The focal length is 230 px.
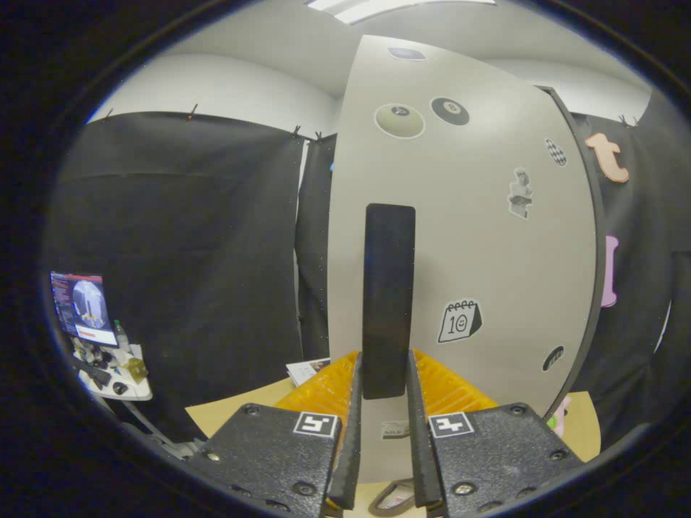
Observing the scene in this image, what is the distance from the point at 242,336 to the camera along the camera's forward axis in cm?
87.1

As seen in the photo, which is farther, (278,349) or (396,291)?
(278,349)

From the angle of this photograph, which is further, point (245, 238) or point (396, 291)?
point (245, 238)

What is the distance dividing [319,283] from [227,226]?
46.5cm

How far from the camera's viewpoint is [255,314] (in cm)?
91.7

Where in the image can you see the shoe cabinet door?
[491, 237]

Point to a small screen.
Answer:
(84, 306)

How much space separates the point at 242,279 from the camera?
89.4 cm

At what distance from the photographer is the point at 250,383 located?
2.802ft

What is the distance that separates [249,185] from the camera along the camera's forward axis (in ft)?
2.94

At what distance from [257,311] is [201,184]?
25.57 inches

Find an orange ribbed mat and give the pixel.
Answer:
(329, 392)

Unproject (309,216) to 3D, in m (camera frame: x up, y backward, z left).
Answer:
(0.196, -0.916, 0.147)

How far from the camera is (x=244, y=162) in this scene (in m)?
0.87

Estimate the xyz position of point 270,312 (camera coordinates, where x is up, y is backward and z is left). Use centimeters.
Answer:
(-26.4, -95.8, 33.7)

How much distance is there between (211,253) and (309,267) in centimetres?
41.6

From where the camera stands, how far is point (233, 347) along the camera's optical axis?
2.750ft

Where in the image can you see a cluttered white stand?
(116,370)

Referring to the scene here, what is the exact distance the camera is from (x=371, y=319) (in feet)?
0.41

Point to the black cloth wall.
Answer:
[181, 237]

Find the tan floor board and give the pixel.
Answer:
[224,411]

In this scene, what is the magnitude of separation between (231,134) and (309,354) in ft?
4.03
